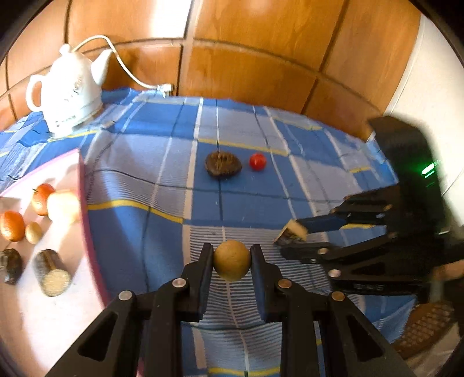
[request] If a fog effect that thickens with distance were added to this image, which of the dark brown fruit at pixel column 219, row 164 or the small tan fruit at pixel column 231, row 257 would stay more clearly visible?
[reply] the small tan fruit
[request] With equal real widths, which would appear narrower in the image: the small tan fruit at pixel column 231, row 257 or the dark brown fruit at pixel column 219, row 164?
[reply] the dark brown fruit
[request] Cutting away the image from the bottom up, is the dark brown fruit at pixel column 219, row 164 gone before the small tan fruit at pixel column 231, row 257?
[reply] no
